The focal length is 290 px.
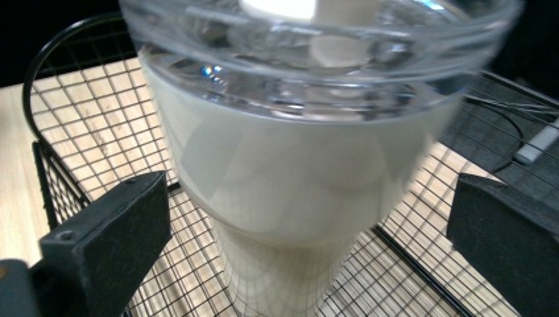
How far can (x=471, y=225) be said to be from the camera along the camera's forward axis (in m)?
0.080

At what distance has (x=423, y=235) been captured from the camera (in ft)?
0.871

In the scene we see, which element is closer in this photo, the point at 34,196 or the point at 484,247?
the point at 484,247

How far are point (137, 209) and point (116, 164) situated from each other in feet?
0.923

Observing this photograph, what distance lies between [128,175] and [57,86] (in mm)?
226

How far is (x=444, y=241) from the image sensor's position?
10.29 inches

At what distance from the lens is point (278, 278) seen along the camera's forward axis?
0.413ft

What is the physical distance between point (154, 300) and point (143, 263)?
0.561 ft

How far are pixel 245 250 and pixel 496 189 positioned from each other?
0.282 ft

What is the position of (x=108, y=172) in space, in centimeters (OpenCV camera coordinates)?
(-18.2, 1.5, 30.5)

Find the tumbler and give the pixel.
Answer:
(290,172)

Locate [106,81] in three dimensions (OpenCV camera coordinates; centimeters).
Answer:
(-26.0, -11.6, 42.9)

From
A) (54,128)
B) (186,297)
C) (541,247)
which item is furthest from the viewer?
(54,128)

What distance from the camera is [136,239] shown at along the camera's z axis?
7.2 cm

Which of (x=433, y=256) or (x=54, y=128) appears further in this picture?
(x=54, y=128)

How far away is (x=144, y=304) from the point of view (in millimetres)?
212

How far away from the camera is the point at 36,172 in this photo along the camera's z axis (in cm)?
29.7

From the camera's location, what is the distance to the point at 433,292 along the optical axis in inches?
8.99
